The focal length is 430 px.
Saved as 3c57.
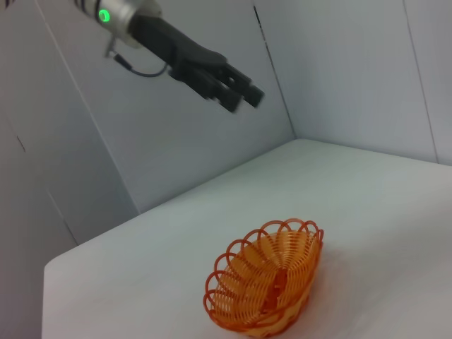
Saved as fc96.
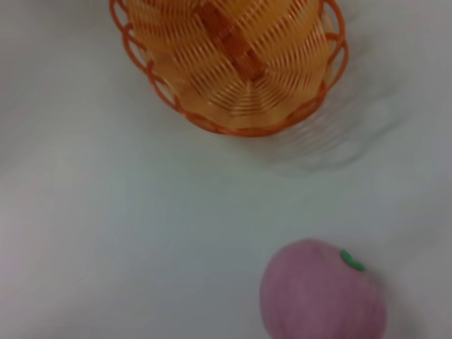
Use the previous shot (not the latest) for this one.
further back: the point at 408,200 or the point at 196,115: point at 196,115
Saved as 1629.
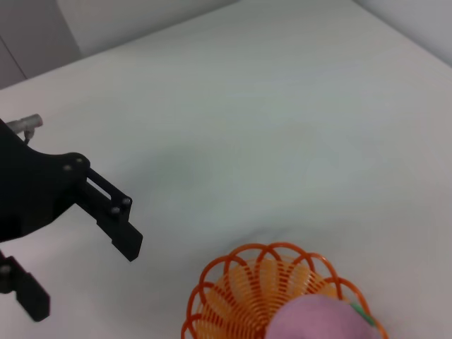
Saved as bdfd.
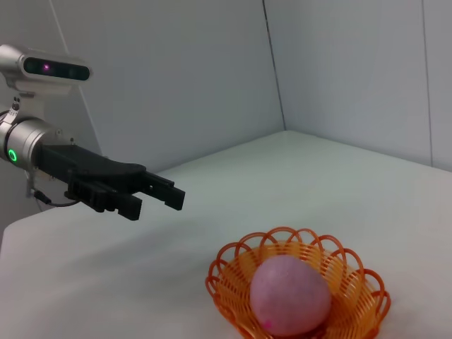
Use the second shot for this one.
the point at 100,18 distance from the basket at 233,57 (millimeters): 117
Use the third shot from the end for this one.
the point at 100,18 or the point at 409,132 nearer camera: point at 409,132
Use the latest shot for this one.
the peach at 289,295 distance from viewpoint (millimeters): 336
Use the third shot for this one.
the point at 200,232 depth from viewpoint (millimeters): 402
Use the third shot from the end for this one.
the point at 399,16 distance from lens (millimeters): 292
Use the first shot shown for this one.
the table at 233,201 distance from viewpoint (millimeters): 776
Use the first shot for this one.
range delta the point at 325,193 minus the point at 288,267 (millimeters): 171
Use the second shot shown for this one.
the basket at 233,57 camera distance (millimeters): 299
